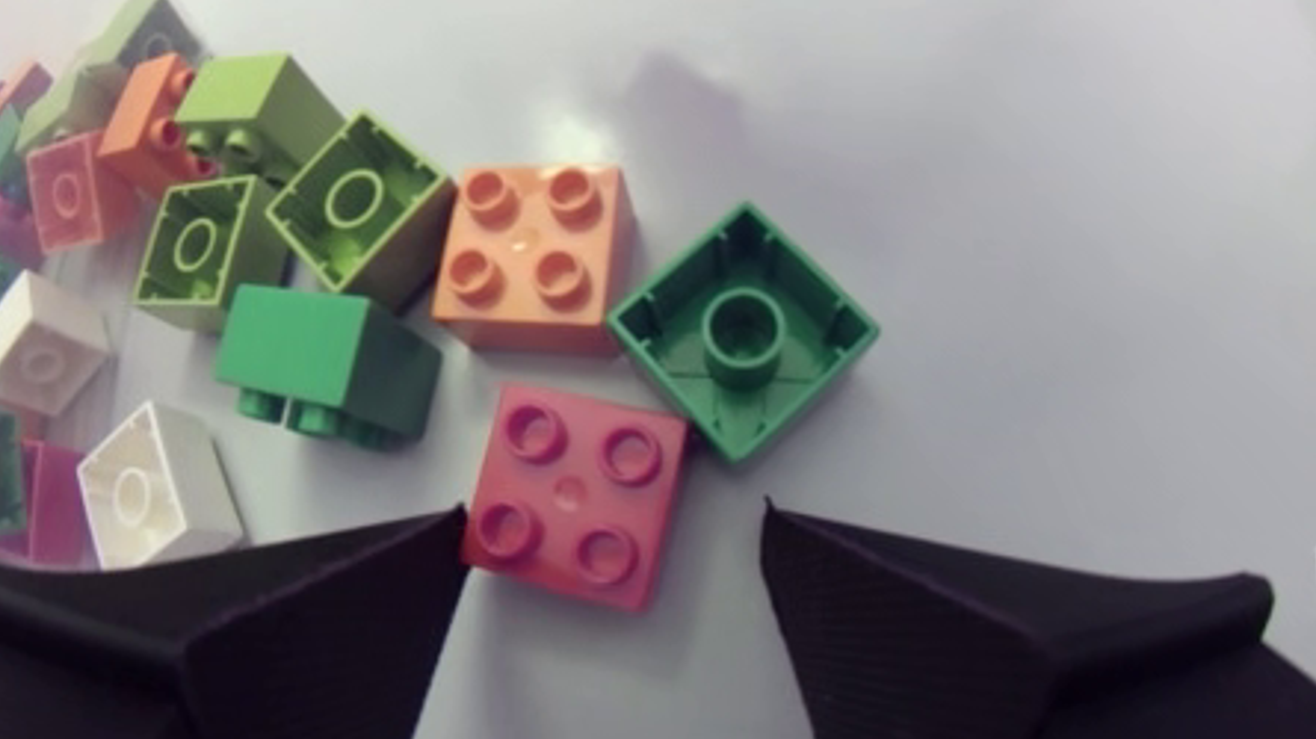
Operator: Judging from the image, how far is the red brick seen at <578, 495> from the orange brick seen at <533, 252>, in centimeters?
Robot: About 4.3cm.
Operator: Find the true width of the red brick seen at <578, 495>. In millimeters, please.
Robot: About 32mm.
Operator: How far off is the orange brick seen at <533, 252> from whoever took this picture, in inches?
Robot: About 4.6in.
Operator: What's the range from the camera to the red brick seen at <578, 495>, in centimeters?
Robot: About 10.4cm.
